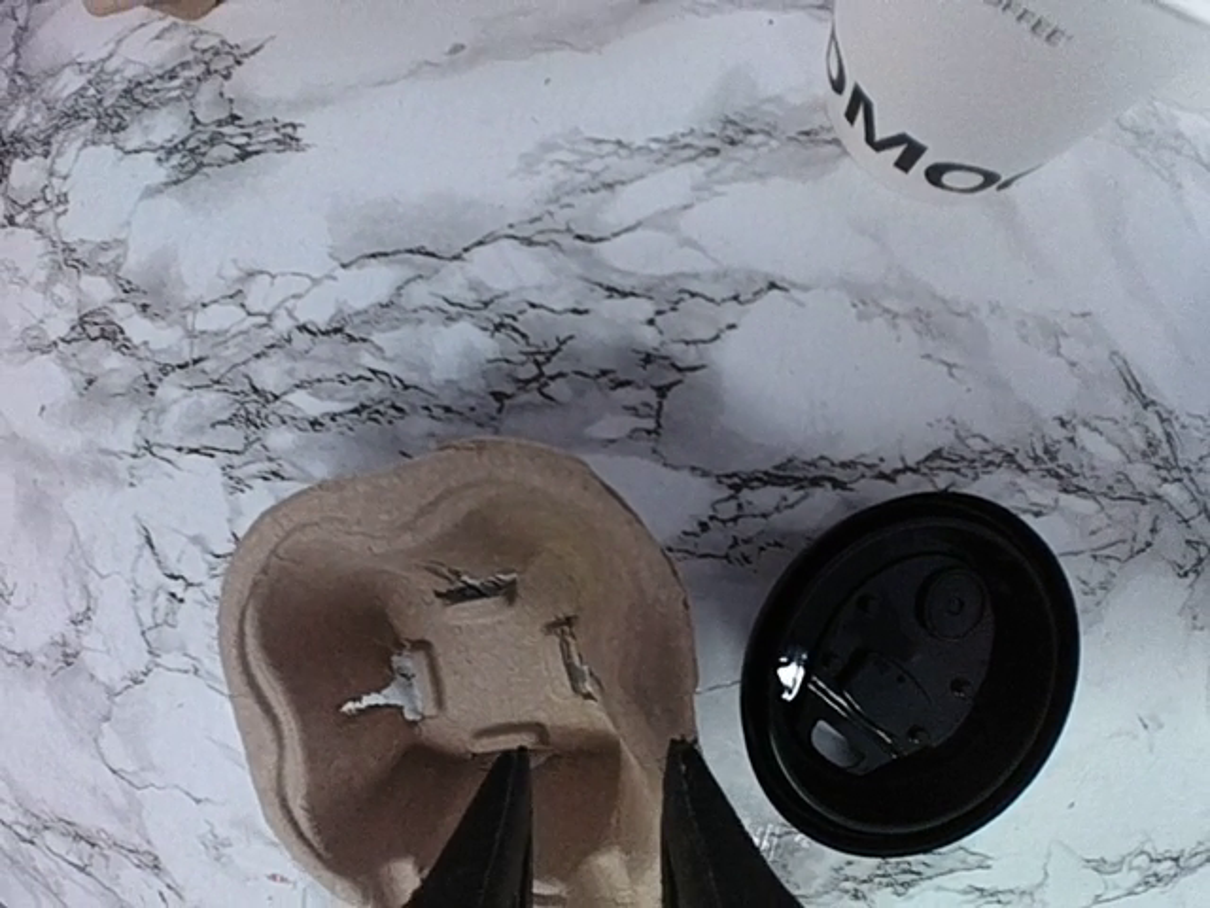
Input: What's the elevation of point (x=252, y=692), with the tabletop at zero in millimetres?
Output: 43 mm
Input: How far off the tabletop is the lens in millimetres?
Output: 162 mm
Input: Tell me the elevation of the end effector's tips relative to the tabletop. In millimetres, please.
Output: 66 mm
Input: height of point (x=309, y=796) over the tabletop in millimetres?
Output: 40 mm
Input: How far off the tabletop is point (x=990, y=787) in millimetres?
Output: 20 mm
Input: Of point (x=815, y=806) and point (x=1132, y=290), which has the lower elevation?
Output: point (x=1132, y=290)
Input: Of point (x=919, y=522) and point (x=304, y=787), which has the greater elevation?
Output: point (x=304, y=787)
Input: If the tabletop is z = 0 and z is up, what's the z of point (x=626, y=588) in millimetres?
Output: 52 mm
